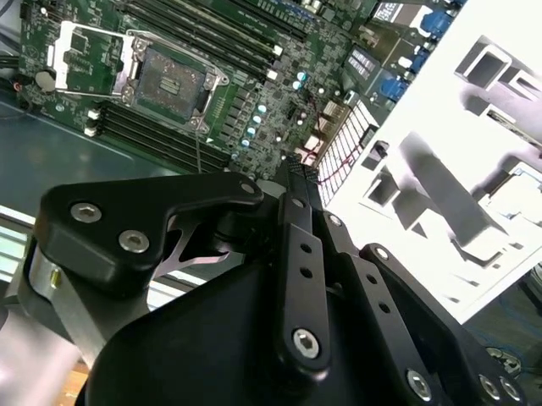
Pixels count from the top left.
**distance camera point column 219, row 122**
35.2cm

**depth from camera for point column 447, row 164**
38.2cm

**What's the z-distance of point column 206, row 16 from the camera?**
29.9cm

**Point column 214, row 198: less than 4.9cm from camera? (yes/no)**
no

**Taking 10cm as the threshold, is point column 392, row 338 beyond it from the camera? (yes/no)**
no

